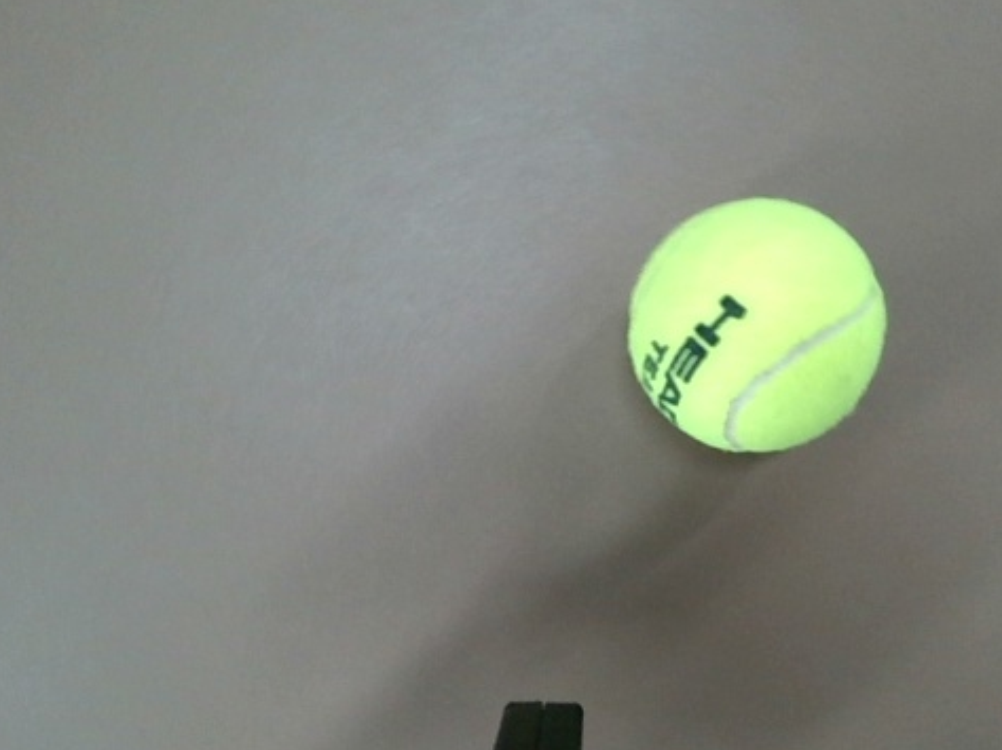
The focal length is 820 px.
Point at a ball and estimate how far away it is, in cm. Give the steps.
Pixel: (755, 328)
Edge pixels: (665, 418), (849, 234)
Span in the image = √((849 − 665)² + (418 − 234)²) = 260 px
Physical span ≈ 6.4 cm
Distance = focal length × physical span ÷ span in the image = 820 × 6.4 ÷ 260 = 20.2 cm
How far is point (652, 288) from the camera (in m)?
0.20
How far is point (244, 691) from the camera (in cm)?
25.3
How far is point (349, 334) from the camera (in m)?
0.24
